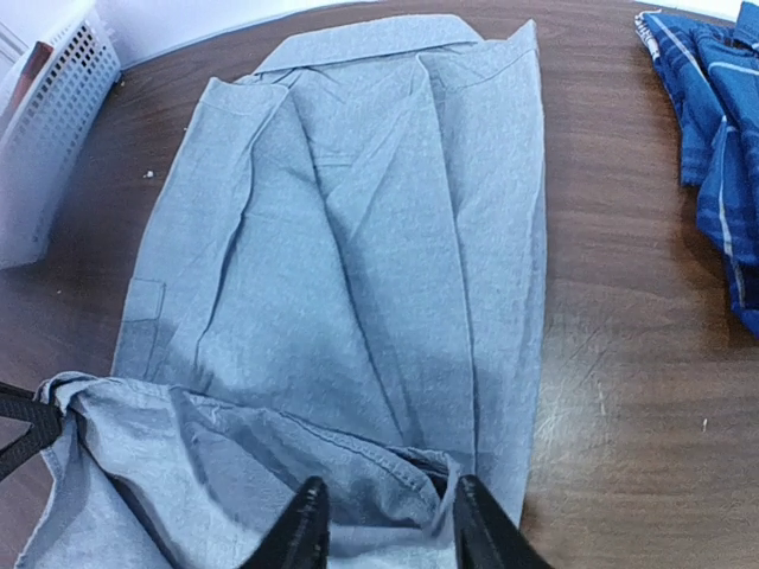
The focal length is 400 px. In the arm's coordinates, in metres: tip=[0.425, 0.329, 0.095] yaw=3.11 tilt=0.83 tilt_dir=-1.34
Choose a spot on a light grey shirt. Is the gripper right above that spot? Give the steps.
Light grey shirt: pixel (357, 237)
Spot straight below the gripper: (434, 474)
Error right in the picture: about -0.033 m
Error up in the picture: about 0.110 m
Picture right, in the arm's axes = (cos(yaw), sin(yaw)) = (cos(3.11), sin(3.11)) = (-1.000, 0.032)
Picture up, in the arm's axes = (-sin(yaw), cos(yaw)) = (-0.032, -1.000)
Move = error right * picture right + error up * picture up = -0.033 * (-1.000, 0.032) + 0.110 * (-0.032, -1.000) = (0.029, -0.111) m
New position = tip + move = (0.425, 0.329) + (0.029, -0.111) = (0.454, 0.218) m
Length of the move = sqrt(0.029^2 + (-0.111)^2) = 0.115 m
Lined up (within 0.02 m)? 0.115 >= 0.02, so no
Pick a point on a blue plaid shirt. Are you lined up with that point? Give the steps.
Blue plaid shirt: pixel (718, 142)
Spot straight below the gripper: (434, 474)
Error right in the picture: about 0.154 m
Error up in the picture: about 0.128 m
Picture right, in the arm's axes = (cos(yaw), sin(yaw)) = (cos(3.11), sin(3.11)) = (-1.000, 0.032)
Picture up, in the arm's axes = (-sin(yaw), cos(yaw)) = (-0.032, -1.000)
Move = error right * picture right + error up * picture up = 0.154 * (-1.000, 0.032) + 0.128 * (-0.032, -1.000) = (-0.158, -0.123) m
New position = tip + move = (0.425, 0.329) + (-0.158, -0.123) = (0.267, 0.206) m
Length of the move = sqrt((-0.158)^2 + (-0.123)^2) = 0.200 m
Lined up (within 0.02 m)? 0.200 >= 0.02, so no
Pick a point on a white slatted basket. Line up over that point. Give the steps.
White slatted basket: pixel (48, 132)
Spot straight below the gripper: (434, 474)
Error right in the picture: about -0.350 m
Error up in the picture: about 0.267 m
Picture right, in the arm's axes = (cos(yaw), sin(yaw)) = (cos(3.11), sin(3.11)) = (-1.000, 0.032)
Picture up, in the arm's axes = (-sin(yaw), cos(yaw)) = (-0.032, -1.000)
Move = error right * picture right + error up * picture up = -0.350 * (-1.000, 0.032) + 0.267 * (-0.032, -1.000) = (0.341, -0.278) m
New position = tip + move = (0.425, 0.329) + (0.341, -0.278) = (0.766, 0.051) m
Length of the move = sqrt(0.341^2 + (-0.278)^2) = 0.440 m
Already lined up (within 0.02 m)? 0.440 >= 0.02, so no
